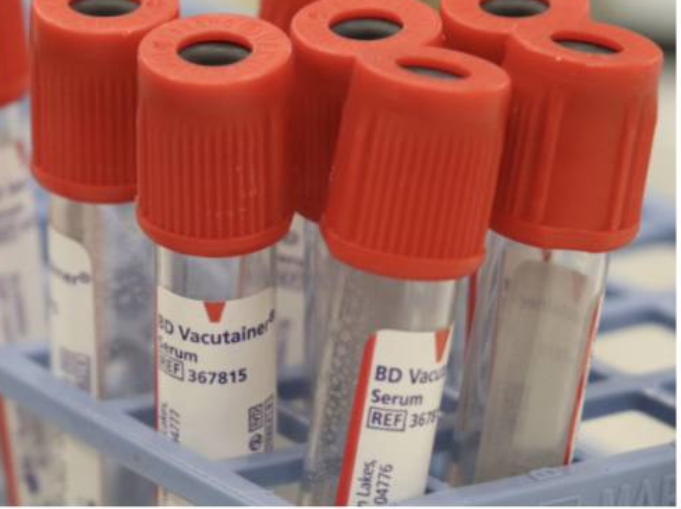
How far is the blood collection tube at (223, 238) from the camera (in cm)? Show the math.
Edge pixels: (214, 13), (214, 461)
True size ≈ 4.8 cm
Apparent size = 461 − 13 = 448 px
Focal length ≈ 3690 px
Depth = focal length × true size / apparent size = 3690 × 4.8 / 448 = 39.5 cm
